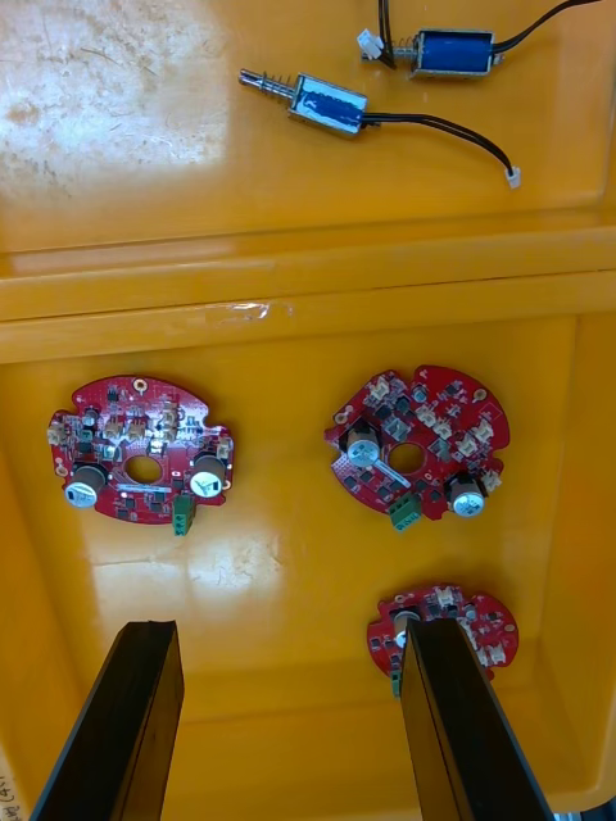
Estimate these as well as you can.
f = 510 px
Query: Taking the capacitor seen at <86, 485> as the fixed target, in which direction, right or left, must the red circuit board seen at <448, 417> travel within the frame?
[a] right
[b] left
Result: b
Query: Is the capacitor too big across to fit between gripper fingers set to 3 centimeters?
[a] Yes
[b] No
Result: b
